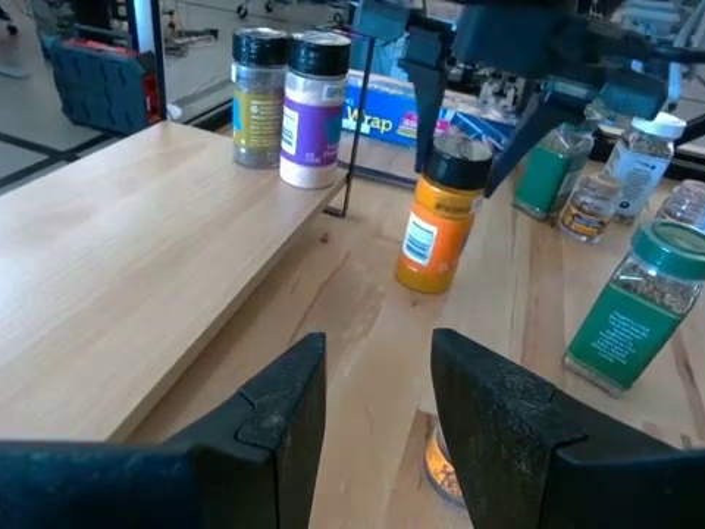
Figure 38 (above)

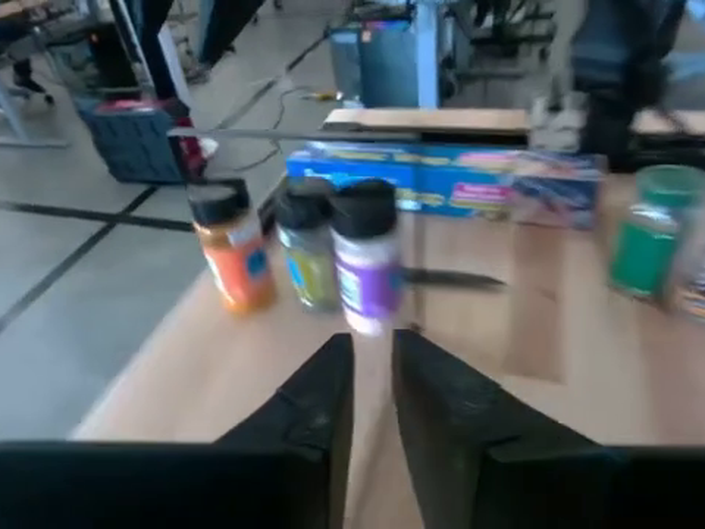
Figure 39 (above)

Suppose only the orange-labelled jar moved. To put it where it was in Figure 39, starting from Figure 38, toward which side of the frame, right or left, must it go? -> left
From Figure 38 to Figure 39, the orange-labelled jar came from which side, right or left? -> right
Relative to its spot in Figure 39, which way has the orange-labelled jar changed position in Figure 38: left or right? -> right
